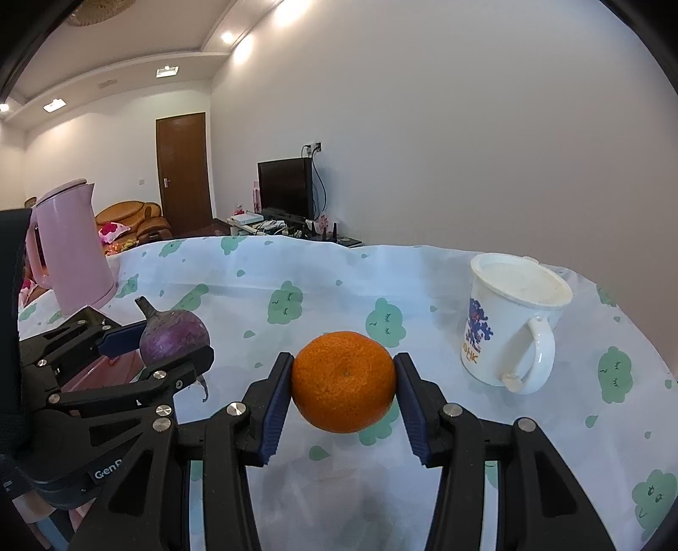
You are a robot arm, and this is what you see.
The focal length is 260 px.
<question>Is the width of the orange above 10 centimeters? Write 1 for yes and 0 for no.</question>
<answer>0</answer>
<question>Which is further off, the purple beet or the orange?</question>
<answer>purple beet</answer>
<question>Straight-line distance, the purple beet at column 170, row 333 to the orange at column 342, row 374 in cm? Round it. Just the number.</question>
<answer>11</answer>
